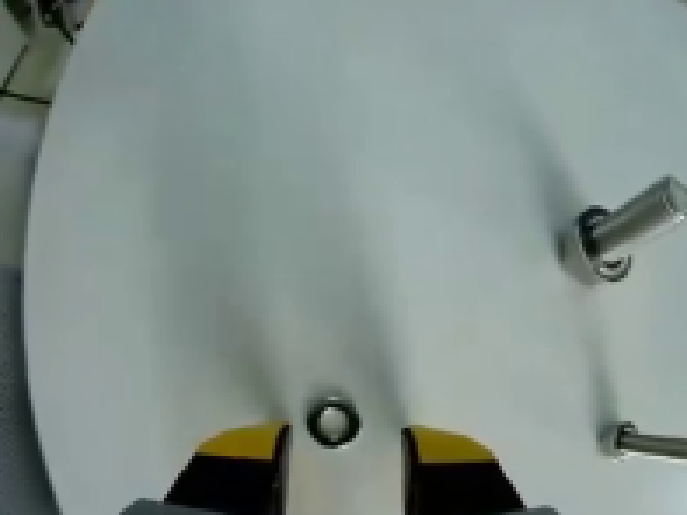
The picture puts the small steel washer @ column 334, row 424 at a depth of 12.1 cm.
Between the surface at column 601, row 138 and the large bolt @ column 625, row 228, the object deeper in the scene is the surface at column 601, row 138.
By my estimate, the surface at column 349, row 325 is 13.3 cm from the camera.
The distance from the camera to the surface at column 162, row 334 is 13.0 cm.
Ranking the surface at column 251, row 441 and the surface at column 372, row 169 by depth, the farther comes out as the surface at column 372, row 169.
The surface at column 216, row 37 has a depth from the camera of 18.5 cm.
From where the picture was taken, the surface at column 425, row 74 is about 17.6 cm away.
